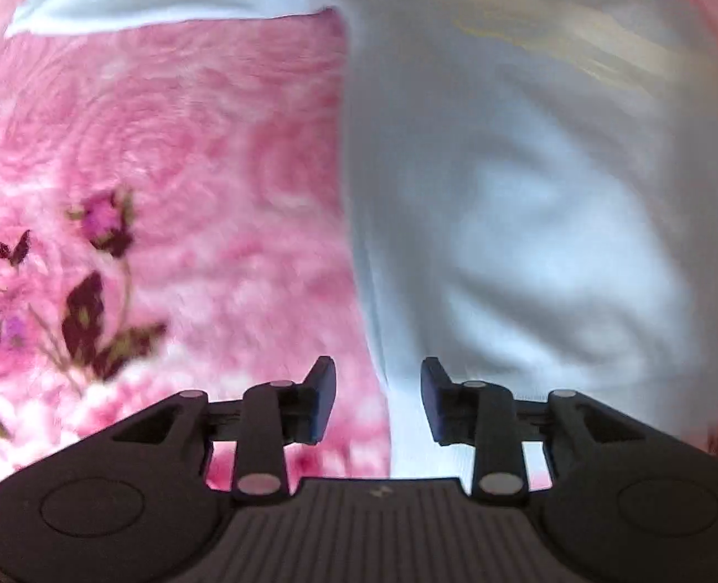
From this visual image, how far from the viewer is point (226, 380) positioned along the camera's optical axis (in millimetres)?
194

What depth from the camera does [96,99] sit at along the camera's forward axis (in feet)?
0.734

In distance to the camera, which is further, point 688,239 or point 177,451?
point 688,239

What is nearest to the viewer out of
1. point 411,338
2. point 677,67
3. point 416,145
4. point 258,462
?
point 258,462

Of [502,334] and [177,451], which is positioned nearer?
[177,451]

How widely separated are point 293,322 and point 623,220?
0.221 meters

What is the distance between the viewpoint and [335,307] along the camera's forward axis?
209mm

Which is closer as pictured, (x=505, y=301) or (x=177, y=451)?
(x=177, y=451)

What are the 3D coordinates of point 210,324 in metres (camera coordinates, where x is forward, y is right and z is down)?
(0.199, -0.075, 0.017)

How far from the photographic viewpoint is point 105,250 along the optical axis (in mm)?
201

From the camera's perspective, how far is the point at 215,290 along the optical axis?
20.4 centimetres

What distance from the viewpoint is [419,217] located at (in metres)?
0.223

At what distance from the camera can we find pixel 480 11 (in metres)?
0.275

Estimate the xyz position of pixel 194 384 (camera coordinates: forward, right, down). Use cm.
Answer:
(19.0, -8.1, 4.7)

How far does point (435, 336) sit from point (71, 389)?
197mm

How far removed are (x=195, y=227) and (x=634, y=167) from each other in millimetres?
303

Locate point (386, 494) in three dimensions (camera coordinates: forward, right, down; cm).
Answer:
(6.1, 0.4, 3.3)

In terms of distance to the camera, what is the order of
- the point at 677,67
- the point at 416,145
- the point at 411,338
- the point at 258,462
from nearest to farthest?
the point at 258,462, the point at 411,338, the point at 416,145, the point at 677,67

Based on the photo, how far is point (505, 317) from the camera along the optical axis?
211mm

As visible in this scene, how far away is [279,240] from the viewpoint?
21.4cm

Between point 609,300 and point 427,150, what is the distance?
145 millimetres

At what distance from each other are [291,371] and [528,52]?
288mm

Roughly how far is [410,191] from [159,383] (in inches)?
6.69
